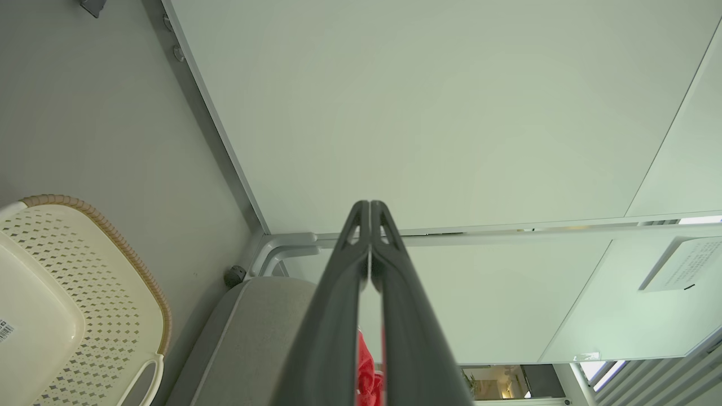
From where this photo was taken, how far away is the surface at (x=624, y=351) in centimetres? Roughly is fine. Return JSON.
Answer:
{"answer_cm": 133}
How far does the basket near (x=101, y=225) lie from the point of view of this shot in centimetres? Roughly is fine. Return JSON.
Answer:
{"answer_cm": 33}
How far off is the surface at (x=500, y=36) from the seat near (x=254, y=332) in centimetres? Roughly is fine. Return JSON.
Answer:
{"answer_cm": 81}
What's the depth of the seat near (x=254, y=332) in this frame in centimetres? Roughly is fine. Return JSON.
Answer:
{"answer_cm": 60}
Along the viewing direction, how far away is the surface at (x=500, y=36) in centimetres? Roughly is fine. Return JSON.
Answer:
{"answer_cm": 55}
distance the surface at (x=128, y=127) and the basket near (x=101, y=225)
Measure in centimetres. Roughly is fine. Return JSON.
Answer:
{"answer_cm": 30}
